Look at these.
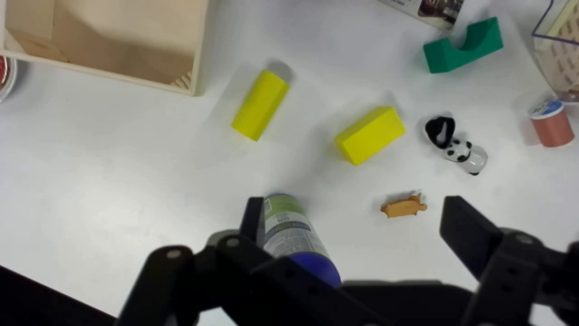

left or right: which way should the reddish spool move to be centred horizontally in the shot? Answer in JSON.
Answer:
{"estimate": "left"}
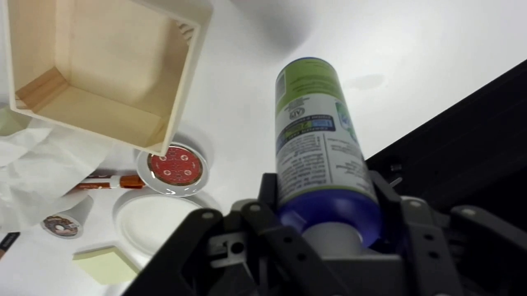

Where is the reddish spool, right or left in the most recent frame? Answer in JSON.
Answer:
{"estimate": "left"}
